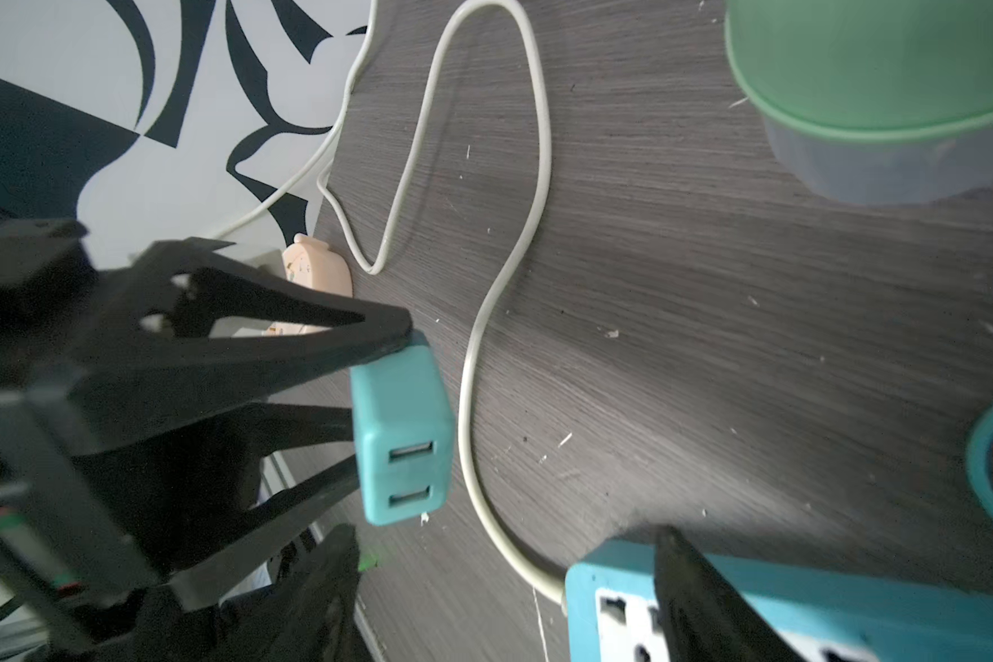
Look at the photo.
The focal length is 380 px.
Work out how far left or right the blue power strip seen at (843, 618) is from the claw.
Measured left/right from the fingertips, the blue power strip seen at (843, 618) sits 3.5 inches right.
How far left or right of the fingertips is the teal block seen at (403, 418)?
The arm's lateral step to align the jaws with the teal block seen at (403, 418) is 1.3 inches left.
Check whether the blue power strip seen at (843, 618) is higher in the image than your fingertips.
No.
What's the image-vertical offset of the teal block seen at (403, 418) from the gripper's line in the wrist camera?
Aligning the fingers with the teal block seen at (403, 418), as seen in the wrist camera, takes a vertical move of 0.7 inches up.
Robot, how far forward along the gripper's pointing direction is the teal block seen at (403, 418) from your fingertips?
The forward distance from the fingertips along the tool axis to the teal block seen at (403, 418) is 0.9 inches.
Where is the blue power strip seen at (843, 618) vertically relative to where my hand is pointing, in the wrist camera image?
The up/down offset of the blue power strip seen at (843, 618) from the tool axis, in the gripper's own frame, is 1.1 inches down.
